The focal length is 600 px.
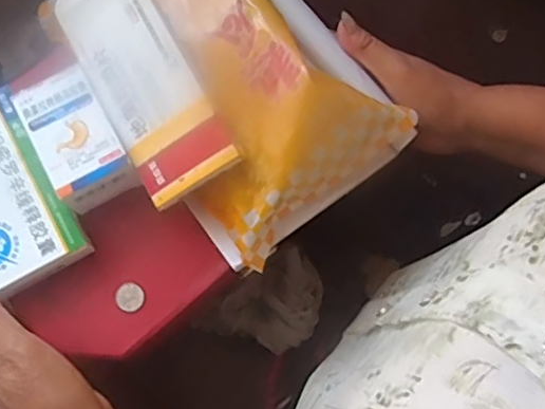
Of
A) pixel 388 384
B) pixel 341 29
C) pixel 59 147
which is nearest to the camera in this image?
pixel 388 384

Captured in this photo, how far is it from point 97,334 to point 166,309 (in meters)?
0.048

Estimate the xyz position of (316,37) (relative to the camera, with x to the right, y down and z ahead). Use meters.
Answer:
(0.031, -0.121, 0.433)

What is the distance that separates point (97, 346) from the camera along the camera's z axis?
15.60 inches

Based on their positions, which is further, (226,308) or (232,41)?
(226,308)

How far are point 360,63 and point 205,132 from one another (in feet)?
0.443

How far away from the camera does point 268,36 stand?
0.385 meters

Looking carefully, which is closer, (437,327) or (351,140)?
(437,327)

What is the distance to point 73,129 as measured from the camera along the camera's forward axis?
38.2 centimetres

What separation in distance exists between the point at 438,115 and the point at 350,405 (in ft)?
0.723

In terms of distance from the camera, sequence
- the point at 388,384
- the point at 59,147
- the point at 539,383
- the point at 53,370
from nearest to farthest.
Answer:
the point at 539,383 → the point at 388,384 → the point at 53,370 → the point at 59,147

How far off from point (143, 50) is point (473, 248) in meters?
0.230

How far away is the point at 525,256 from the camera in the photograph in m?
0.286

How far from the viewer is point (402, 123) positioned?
40.4 cm

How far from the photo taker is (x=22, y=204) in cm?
38.6

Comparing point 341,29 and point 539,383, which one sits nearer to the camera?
point 539,383

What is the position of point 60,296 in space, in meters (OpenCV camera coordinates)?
(-0.142, 0.061, 0.399)

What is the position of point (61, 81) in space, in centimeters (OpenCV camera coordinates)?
(-14.1, -8.2, 38.9)

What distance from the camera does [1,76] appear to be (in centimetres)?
57.4

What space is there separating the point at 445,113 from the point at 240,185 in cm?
15.7

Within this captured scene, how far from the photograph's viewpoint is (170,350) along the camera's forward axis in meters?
0.649

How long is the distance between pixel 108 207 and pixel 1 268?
81mm

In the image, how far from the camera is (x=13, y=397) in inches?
12.99
